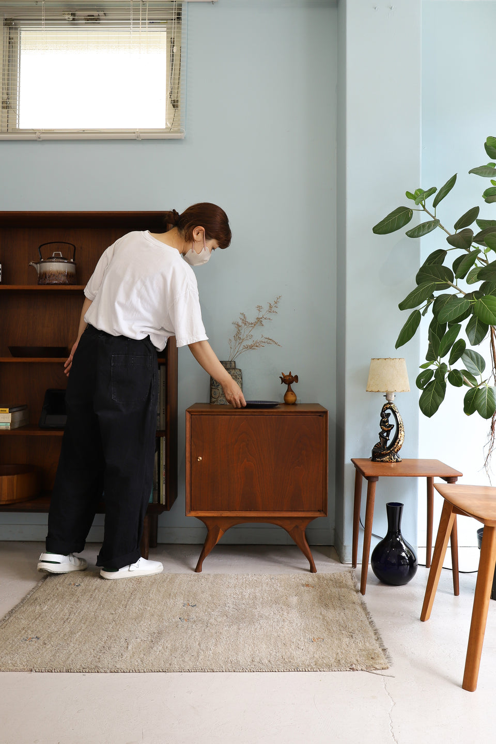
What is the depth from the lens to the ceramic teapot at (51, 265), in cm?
258.2
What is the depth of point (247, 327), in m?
2.803
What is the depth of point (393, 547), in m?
2.219
